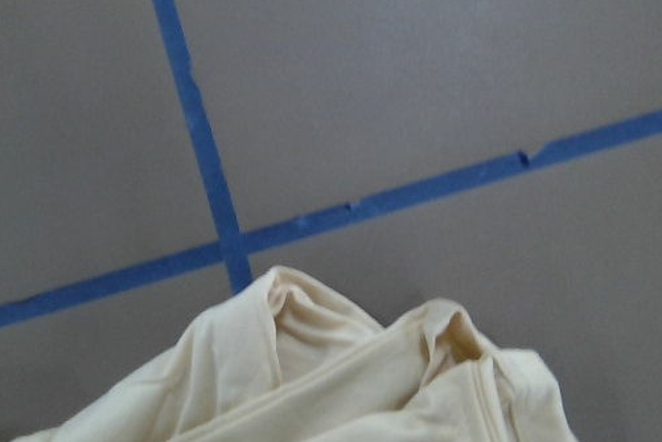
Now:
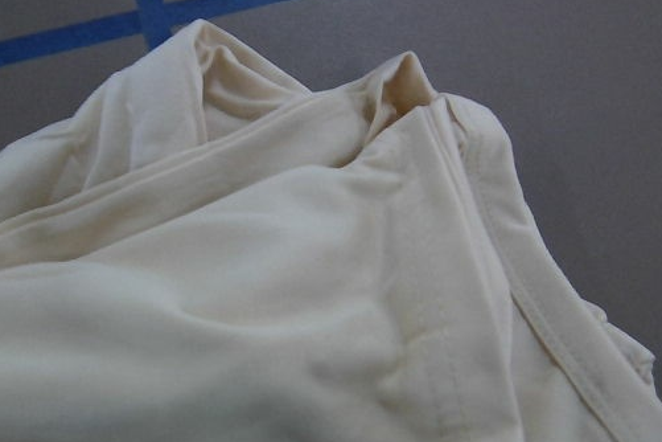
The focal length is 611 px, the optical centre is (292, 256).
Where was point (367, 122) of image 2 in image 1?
[424, 361]
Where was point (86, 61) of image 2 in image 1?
[177, 290]
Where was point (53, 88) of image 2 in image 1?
[150, 315]
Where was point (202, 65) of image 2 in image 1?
[276, 307]
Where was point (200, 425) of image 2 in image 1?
out of view
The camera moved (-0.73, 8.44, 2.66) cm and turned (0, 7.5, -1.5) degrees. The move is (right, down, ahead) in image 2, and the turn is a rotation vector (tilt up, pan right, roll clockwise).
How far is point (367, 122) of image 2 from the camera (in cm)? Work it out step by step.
Match in image 1: (424, 361)
Lens distortion: small
Corrected for the turn = (424, 361) rotated by (0, -7.5, 1.5) degrees = (339, 361)
Shift in y = 361 - 122 = 239 px
Pixels from centre = 361 - 256 = 105 px
Depth = (focal length · move down - pixels from centre · move ahead) / shift = (611 · 8.44 - 105 · 2.66) / 239 = (5156.84 - 279.3) / 239 = 4877.54 / 239 = 20.4 cm
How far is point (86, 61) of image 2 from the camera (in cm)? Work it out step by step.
Match in image 1: (177, 290)
Lens distortion: small
Corrected for the turn = (177, 290) rotated by (0, -7.5, 1.5) degrees = (91, 287)
Shift in y = 287 - 61 = 226 px
Pixels from centre = 287 - 256 = 31 px
Depth = (focal length · move down - pixels from centre · move ahead) / shift = (611 · 8.44 - 31 · 2.66) / 226 = (5156.84 - 82.46) / 226 = 5074.38 / 226 = 22.5 cm
